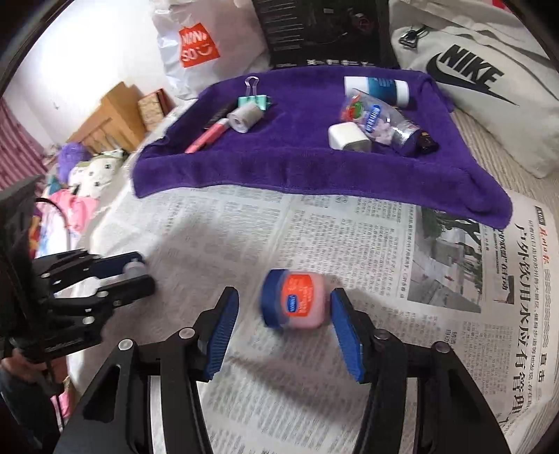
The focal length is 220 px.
Prompt: Does the surface at (223, 131) or the surface at (358, 343) sit farther from the camera? Reply in plain English.
Response: Of the surface at (223, 131) and the surface at (358, 343), the more remote from the camera is the surface at (223, 131).

Prompt: At what distance from the camera does the surface at (333, 206) appear? No need to be exact. Reply in plain English.
Response: The surface at (333, 206) lies at roughly 16 centimetres from the camera.

Prompt: Along the viewing direction, how far away is the surface at (329, 170)? No need to be exact. Reply in plain English.
Response: The image puts the surface at (329, 170) at a depth of 14 centimetres.

